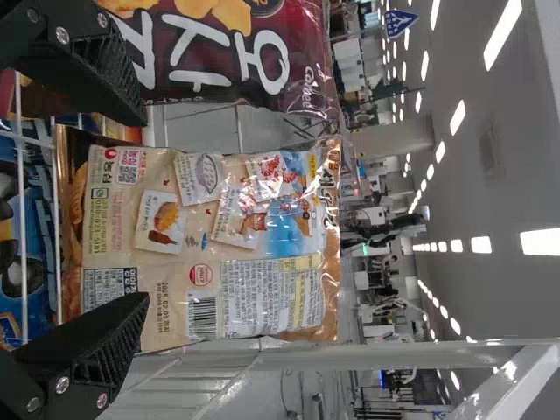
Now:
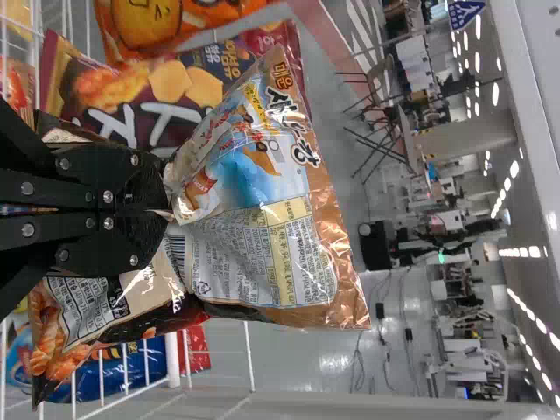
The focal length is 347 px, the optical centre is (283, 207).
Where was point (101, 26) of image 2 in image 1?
out of view
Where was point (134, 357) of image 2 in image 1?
hidden
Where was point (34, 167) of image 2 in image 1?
on the gripper
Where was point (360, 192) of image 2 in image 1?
hidden
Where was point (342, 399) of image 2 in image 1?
[363, 349]
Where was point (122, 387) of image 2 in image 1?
hidden
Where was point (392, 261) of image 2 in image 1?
hidden
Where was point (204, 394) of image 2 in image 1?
[203, 357]
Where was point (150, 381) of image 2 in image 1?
hidden
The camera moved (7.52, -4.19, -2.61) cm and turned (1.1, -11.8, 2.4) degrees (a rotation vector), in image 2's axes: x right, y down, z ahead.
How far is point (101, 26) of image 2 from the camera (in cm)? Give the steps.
Match in image 1: out of view, so can't triangulate
Estimated depth ~ 35.1 cm
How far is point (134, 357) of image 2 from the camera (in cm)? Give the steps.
Match in image 1: hidden, so can't triangulate
Estimated depth ~ 36.5 cm
